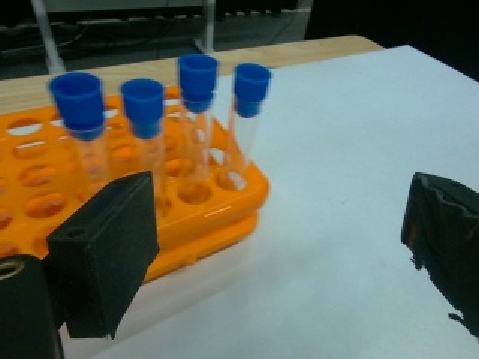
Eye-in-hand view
### To slide the blue cap near (142,90) to the nearest side edge of the photo, which way should it move, right or left?
left

### If you cut out the blue cap near (142,90) and the blue-capped test tube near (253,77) and pasted them in a row keeping their left-to-right order, which would be leftmost, the blue cap near (142,90) or the blue-capped test tube?
the blue cap

### To set a sponge in the opposite half of the image from the part of the orange rack near (8,174), should the robot put it in the right or left half?
right

